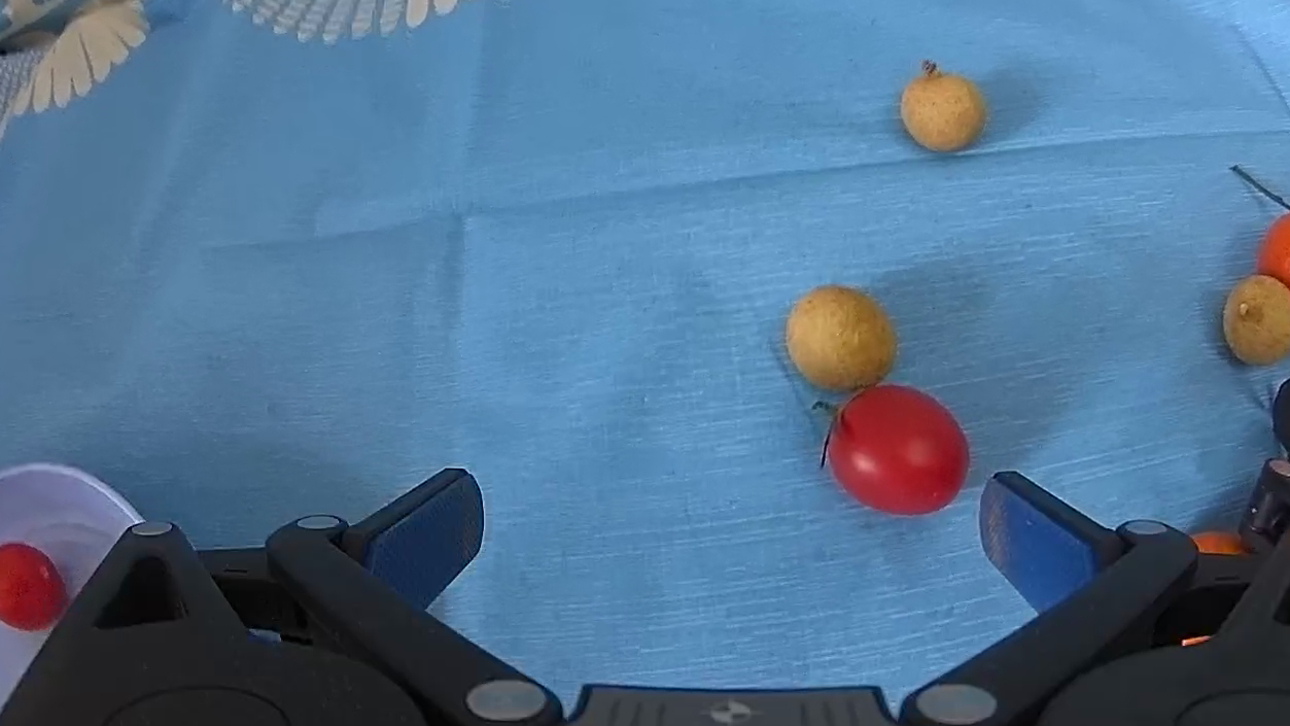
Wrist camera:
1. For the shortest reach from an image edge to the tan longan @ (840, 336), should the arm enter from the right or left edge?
right
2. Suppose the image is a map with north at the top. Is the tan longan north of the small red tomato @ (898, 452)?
yes
